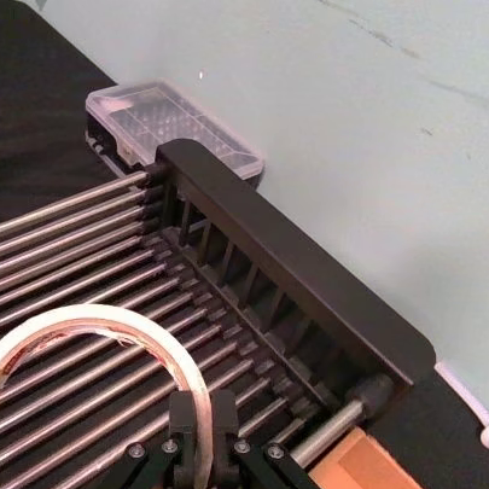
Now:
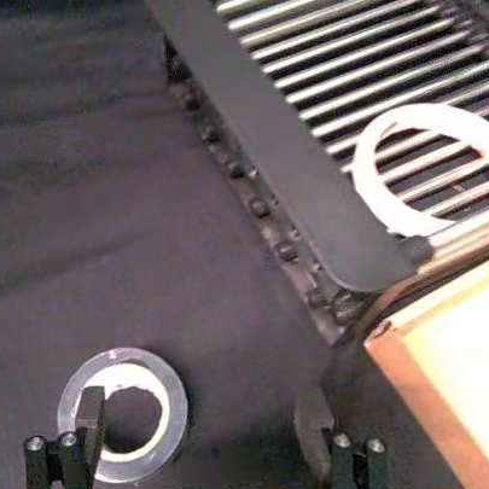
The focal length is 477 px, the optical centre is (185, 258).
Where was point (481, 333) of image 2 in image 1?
out of view
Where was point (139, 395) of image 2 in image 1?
out of view
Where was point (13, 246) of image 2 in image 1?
out of view
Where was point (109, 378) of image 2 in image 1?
out of view
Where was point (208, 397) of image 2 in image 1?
out of view
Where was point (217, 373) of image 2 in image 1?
out of view
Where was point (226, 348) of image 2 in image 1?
out of view
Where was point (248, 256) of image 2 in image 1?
out of view
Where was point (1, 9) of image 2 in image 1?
out of view
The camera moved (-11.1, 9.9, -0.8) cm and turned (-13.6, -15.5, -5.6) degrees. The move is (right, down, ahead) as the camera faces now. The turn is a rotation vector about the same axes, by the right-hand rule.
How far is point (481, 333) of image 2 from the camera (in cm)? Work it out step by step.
Same point in image 1: out of view, so can't triangulate
Depth by eye ≈ 24.3 cm
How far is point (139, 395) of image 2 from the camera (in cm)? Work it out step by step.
Same point in image 1: out of view, so can't triangulate
Depth by eye ≈ 24.0 cm
